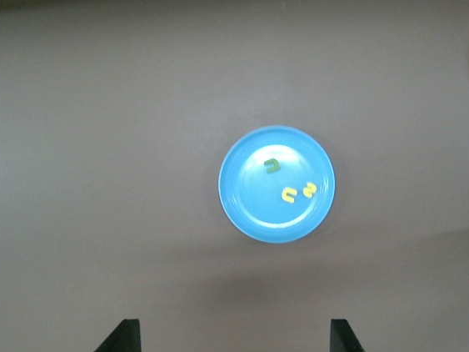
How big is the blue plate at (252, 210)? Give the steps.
Real size: about 19.9 cm
Opposite edges: (235, 143), (318, 226)
Size in pixels = sqrt((318 - 235)^2 + (226 - 143)^2) = 117 px
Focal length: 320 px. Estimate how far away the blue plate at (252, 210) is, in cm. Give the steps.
Distance = focal length * real size / size in pixels = 320 * 19.9 / 117 = 54.4 cm
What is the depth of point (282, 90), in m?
0.56
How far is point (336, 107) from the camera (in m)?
0.56
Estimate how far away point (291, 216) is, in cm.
56.9
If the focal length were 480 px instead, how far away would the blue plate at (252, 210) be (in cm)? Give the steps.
Distance = focal length * real size / size in pixels = 480 * 19.9 / 117 = 81.6 cm
